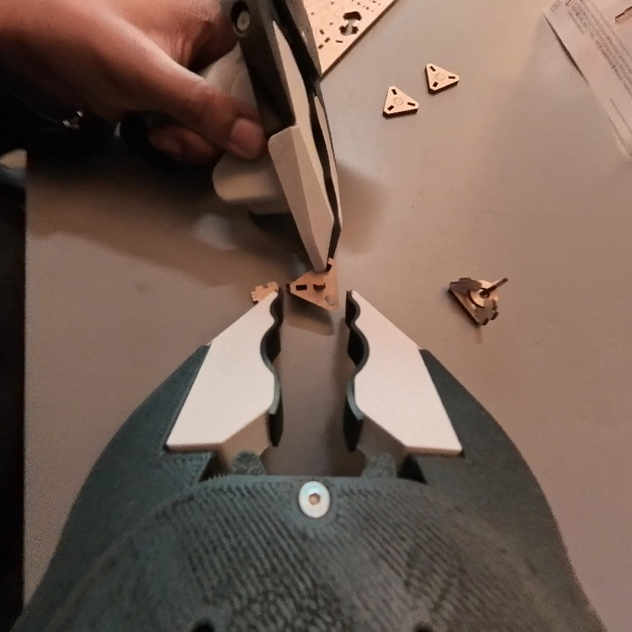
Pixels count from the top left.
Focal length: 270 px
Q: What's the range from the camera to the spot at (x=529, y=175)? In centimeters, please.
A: 20.1 centimeters
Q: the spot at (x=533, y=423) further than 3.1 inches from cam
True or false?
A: true
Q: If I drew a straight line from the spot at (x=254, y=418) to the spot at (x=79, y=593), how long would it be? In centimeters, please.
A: 3.8 centimeters
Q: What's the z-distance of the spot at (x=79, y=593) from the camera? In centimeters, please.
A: 4.0 centimeters
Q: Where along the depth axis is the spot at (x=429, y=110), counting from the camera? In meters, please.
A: 0.213 meters
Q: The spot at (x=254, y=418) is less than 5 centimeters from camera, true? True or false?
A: false
